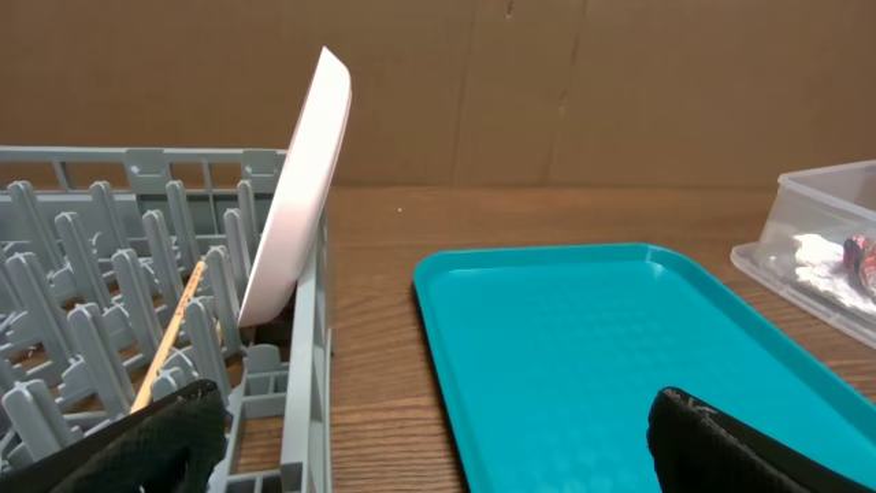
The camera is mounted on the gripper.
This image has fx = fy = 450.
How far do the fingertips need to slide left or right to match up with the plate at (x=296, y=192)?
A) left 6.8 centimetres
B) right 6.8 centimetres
A
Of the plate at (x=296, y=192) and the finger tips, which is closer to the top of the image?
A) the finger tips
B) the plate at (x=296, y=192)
B
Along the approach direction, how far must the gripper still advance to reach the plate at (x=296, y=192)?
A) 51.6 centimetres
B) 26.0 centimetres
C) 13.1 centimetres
C
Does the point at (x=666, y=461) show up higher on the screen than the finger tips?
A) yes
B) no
B
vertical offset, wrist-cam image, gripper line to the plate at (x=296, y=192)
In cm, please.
up 0.3 centimetres
